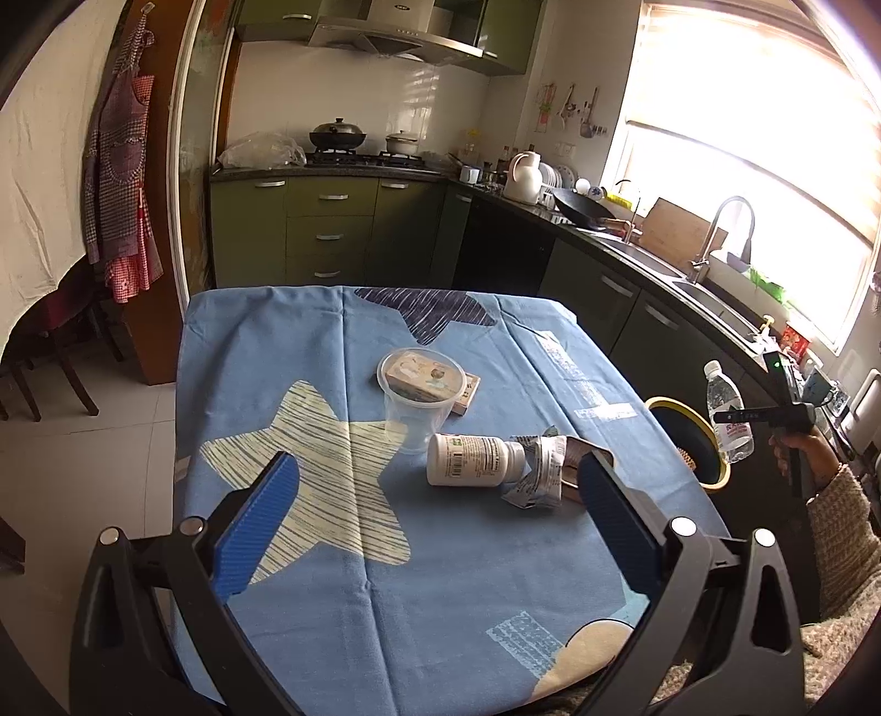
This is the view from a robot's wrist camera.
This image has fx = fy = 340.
**Suppose a haze effect is added that grows stronger toward the bottom of the picture; which of the dark navy star at column 427, row 309 or the bottle at column 463, row 461 looks hazier?
A. the dark navy star
B. the bottle**
B

**If the photo were rotated 90 degrees clockwise, which would be further left: the dark navy star at column 427, row 309 or the large cream star at column 341, row 508?
A. the large cream star
B. the dark navy star**
A

